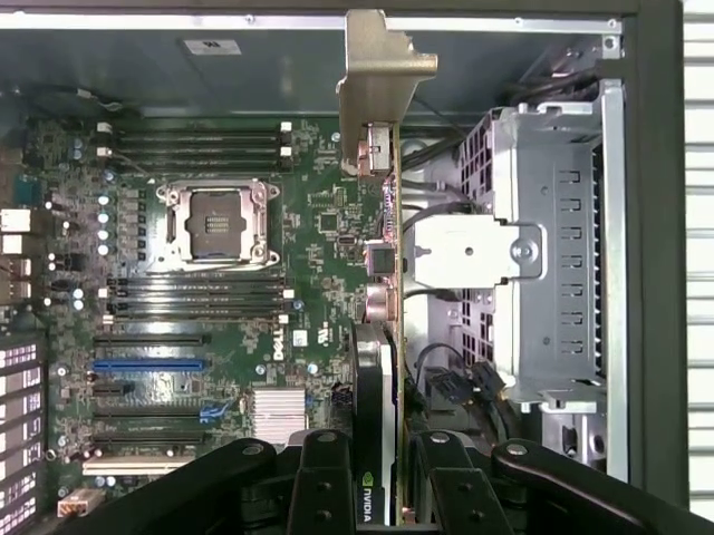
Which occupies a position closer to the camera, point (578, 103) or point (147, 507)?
point (147, 507)

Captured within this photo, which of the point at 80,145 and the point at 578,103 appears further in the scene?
the point at 80,145

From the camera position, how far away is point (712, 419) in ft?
1.159

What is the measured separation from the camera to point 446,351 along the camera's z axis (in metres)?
0.380

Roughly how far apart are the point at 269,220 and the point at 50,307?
0.197m

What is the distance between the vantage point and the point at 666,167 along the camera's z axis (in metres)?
0.224

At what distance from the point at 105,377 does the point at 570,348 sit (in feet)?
1.187

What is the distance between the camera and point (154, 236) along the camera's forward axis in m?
0.365

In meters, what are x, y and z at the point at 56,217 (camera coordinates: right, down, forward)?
(-0.252, -0.046, 0.365)

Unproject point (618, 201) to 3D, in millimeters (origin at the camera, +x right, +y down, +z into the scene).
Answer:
(137, -37, 227)

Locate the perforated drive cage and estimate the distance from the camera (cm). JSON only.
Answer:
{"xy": [547, 245], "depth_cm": 29.2}

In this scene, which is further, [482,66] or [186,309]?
[186,309]

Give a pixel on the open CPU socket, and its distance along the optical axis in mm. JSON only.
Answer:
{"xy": [216, 222], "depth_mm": 365}

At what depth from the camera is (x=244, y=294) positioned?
14.34 inches

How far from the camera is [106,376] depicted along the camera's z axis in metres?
0.364

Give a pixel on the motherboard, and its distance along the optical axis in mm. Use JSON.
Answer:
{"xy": [222, 280], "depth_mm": 364}

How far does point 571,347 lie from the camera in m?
0.292

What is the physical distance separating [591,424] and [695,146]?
0.825 ft

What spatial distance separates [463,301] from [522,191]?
11.4 cm

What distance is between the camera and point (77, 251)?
1.199 ft
